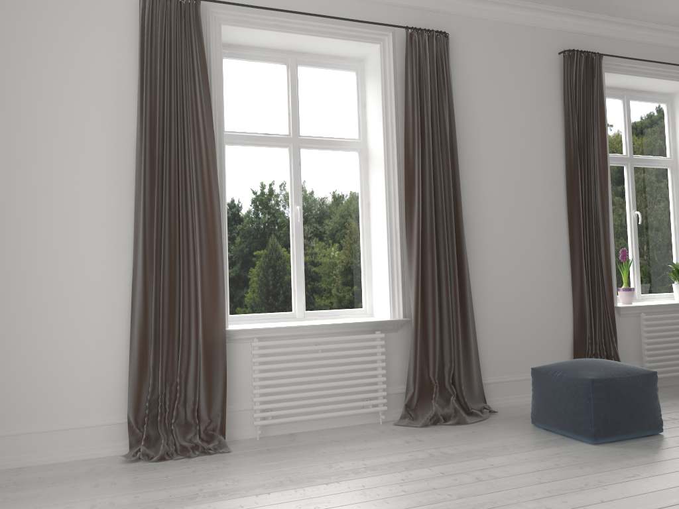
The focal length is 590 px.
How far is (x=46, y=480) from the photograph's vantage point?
9.64 ft

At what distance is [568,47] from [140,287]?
3.75m

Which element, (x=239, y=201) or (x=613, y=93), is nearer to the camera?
(x=239, y=201)

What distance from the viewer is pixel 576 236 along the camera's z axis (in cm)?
455

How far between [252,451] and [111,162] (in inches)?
73.2

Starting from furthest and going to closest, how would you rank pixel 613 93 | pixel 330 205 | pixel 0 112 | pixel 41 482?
1. pixel 613 93
2. pixel 330 205
3. pixel 0 112
4. pixel 41 482

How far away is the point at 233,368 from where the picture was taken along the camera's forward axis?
3625 millimetres

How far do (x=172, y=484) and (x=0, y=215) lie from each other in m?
1.74

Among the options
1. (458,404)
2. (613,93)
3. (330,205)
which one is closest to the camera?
(458,404)

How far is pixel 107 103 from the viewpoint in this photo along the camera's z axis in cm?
345

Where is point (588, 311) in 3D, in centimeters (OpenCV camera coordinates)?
(192, 44, 454)

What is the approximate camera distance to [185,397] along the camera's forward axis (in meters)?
3.42

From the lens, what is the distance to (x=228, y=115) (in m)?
4.07

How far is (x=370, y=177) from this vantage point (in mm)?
4324

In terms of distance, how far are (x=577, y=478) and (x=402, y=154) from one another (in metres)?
2.33

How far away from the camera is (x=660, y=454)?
9.93ft

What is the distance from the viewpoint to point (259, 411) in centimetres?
358

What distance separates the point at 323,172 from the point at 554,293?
199 cm

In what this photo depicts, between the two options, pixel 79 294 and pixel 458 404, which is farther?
pixel 458 404

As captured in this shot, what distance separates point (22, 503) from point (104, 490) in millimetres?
338

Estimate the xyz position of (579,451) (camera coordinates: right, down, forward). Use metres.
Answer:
(1.27, 1.05, 3.12)

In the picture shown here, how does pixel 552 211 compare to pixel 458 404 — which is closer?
pixel 458 404

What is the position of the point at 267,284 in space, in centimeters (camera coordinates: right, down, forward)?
(-50, 21, 410)
